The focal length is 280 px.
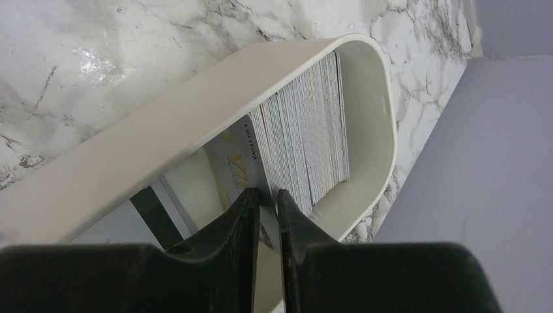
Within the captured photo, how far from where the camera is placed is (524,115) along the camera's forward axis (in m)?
0.354

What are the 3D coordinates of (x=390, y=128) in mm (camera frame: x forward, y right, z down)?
(160, 64, -17)

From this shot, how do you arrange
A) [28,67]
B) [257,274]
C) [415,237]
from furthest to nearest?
[415,237]
[257,274]
[28,67]

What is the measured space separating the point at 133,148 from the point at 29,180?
58mm

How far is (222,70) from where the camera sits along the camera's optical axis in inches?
5.89

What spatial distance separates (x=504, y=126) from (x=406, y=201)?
155 mm

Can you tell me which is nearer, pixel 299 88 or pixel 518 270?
pixel 299 88

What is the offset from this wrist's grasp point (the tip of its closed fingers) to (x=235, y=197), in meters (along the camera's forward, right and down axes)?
(0.021, -0.021, 0.005)

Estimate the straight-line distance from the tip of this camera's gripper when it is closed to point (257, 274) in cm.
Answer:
4.5

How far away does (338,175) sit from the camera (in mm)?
177

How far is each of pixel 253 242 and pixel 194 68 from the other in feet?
0.342

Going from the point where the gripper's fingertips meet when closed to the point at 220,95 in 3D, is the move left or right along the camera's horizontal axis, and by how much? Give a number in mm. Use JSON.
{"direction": "left", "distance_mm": 19}

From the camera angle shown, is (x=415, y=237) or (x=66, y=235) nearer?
(x=66, y=235)

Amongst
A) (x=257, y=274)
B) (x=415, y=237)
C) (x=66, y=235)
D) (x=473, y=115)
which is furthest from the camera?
(x=473, y=115)

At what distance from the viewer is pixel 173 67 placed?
6.08 inches

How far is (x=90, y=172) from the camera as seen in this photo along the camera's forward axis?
10.4 cm

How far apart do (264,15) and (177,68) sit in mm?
67

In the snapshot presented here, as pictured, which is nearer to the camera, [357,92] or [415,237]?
[357,92]

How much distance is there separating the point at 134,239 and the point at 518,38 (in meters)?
0.499

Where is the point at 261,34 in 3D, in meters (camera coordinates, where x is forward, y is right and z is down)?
(0.182, -0.010, -0.080)

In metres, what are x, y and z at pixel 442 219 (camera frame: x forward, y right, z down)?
(0.352, 0.207, 0.077)

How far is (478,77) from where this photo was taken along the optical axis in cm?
41.1

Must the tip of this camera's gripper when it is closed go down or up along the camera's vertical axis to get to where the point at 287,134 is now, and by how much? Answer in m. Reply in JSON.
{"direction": "up", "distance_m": 0.030}

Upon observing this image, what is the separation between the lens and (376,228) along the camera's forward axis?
359mm

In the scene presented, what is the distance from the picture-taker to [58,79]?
125 mm

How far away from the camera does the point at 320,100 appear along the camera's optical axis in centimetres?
14.7

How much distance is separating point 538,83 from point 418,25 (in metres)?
0.208
